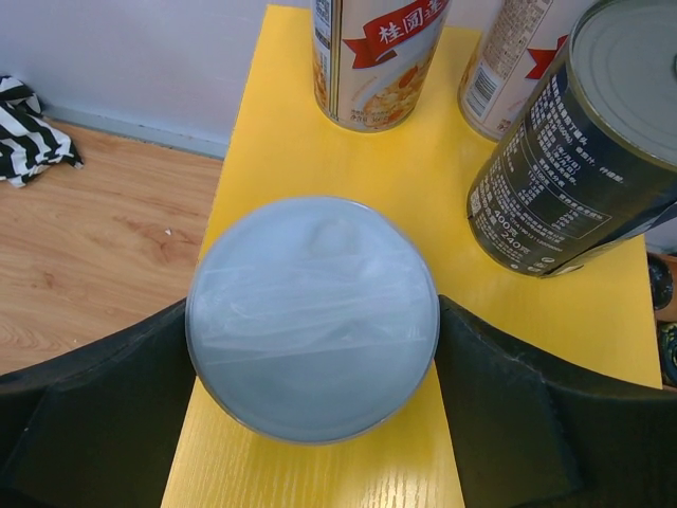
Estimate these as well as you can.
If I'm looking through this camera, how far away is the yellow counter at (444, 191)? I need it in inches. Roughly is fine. 9
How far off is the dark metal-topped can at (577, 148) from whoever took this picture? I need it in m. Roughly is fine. 0.13
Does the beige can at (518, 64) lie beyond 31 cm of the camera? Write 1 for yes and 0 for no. 0
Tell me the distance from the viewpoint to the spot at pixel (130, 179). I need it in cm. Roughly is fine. 62
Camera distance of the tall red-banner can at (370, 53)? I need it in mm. 184
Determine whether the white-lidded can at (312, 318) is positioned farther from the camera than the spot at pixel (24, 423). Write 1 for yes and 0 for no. 1
